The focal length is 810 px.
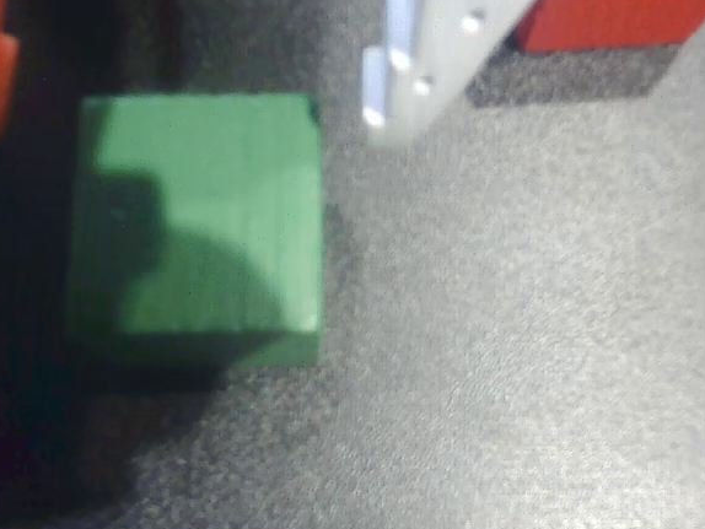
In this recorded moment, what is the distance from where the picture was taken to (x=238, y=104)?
0.088m

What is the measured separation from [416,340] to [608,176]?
1.39 inches

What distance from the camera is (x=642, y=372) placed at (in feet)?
0.332

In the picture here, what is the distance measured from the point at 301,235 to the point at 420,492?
36mm

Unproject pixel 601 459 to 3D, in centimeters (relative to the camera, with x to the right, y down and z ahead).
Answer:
(3.1, 2.4, 9.8)

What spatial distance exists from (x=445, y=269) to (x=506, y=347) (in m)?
0.013

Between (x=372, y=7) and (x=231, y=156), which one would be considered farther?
(x=372, y=7)

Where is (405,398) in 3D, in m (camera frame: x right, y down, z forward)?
(0.007, 0.017, 0.101)

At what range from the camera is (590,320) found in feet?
0.339

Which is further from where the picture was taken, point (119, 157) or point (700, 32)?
point (700, 32)

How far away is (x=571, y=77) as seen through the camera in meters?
0.114

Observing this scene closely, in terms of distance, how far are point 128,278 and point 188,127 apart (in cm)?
1.8

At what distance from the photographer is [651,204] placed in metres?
0.108

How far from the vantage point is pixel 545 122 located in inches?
4.39

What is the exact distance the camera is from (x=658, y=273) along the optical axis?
0.105 m

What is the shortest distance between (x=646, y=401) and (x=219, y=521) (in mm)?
55

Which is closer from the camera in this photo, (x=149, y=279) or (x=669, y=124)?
(x=149, y=279)

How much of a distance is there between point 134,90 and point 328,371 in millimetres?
48

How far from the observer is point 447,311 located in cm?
10.4

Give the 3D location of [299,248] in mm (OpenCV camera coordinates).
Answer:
(-6, -2, 84)

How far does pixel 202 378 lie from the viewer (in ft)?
0.326
